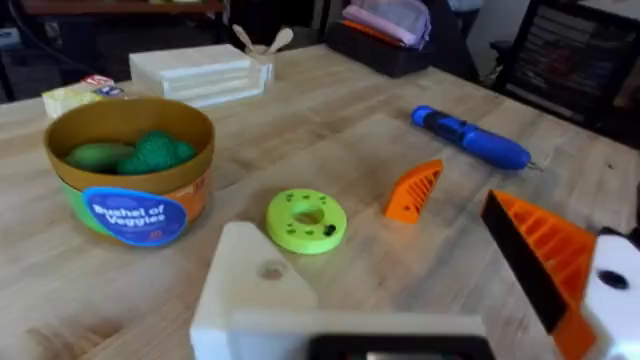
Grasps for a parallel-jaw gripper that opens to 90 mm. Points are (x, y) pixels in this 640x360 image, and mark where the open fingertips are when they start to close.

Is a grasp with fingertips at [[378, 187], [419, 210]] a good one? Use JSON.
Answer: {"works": false, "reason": "misses"}

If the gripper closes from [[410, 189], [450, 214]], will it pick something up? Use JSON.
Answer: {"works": false, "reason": "finger_hits_object"}

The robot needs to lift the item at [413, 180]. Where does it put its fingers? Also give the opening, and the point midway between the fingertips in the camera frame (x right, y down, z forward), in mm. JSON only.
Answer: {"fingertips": [[382, 176], [450, 191]], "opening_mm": 81, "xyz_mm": [116, 0, 423]}

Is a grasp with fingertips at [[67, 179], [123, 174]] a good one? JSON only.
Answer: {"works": false, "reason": "too_narrow"}

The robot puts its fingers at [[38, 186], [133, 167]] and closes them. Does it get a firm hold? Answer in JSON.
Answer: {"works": true}

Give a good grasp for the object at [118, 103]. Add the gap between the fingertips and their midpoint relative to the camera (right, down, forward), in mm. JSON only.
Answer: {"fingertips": [[42, 182], [144, 172]], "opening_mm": 82, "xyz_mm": [-207, -6, 340]}

